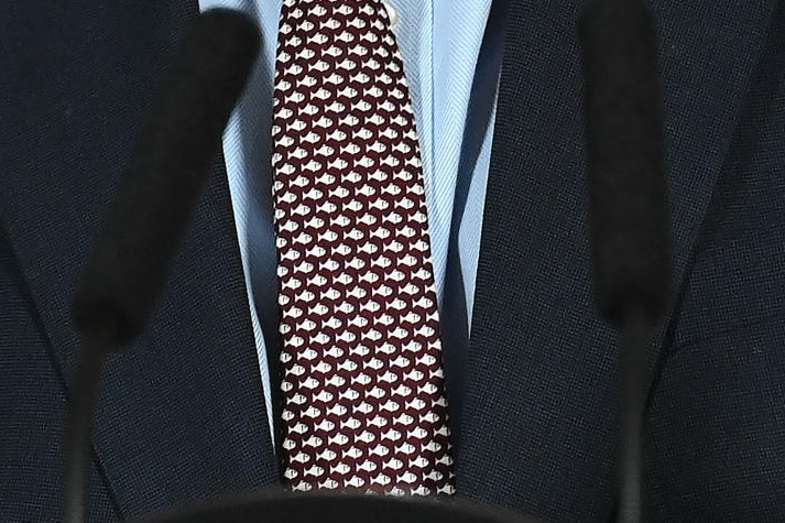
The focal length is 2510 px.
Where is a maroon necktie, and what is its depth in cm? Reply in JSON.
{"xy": [355, 200], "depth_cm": 109.7}
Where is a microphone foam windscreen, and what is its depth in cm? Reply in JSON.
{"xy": [165, 175], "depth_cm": 81.1}
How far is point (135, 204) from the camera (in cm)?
80.7
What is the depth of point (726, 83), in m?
1.100
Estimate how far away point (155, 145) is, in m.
0.814
